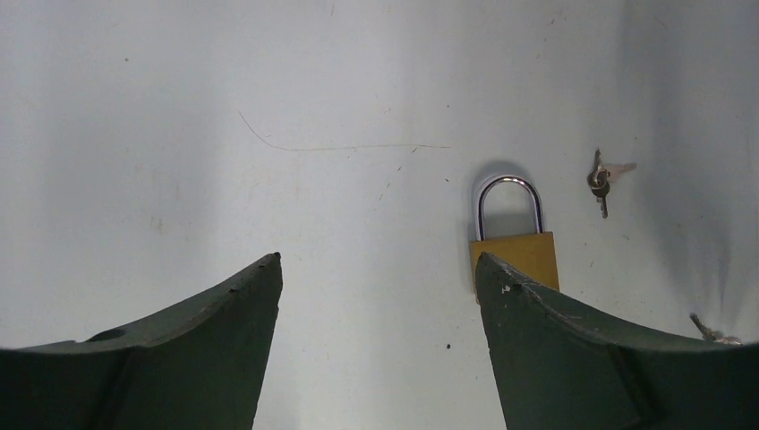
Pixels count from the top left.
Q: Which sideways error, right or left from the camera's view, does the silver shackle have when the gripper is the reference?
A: Right
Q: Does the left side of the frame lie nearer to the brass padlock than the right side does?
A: No
